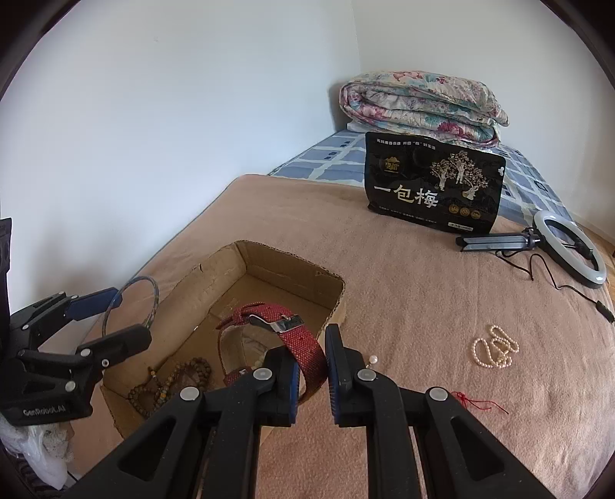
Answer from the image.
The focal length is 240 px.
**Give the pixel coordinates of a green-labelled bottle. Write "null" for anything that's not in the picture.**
null

**Does the photo show a folded floral quilt? True or false?**
True.

**Along the viewing direction, how far away is the spot at (241, 144)? (Unit: centimetres)**
55.4

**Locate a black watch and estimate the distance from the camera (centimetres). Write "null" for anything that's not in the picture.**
null

**Out of the spot at (159, 208) and the spot at (254, 119), which is closer in?**
spot at (159, 208)

